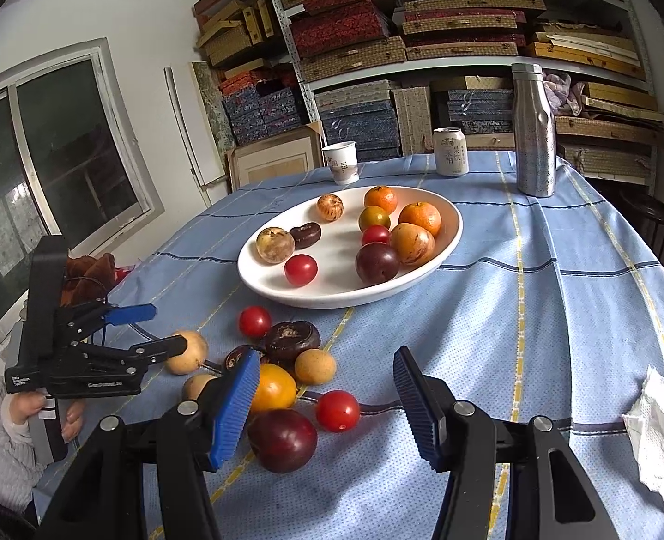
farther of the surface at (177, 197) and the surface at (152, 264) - the surface at (177, 197)
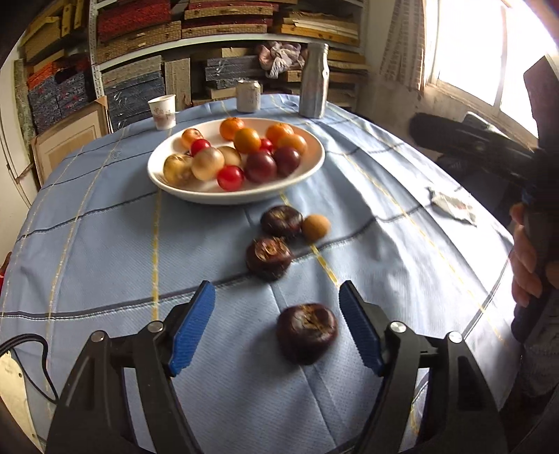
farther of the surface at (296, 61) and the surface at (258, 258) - the surface at (296, 61)
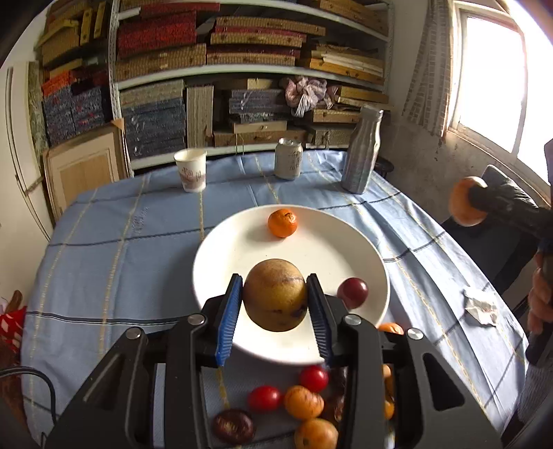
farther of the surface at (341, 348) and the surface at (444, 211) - the surface at (444, 211)
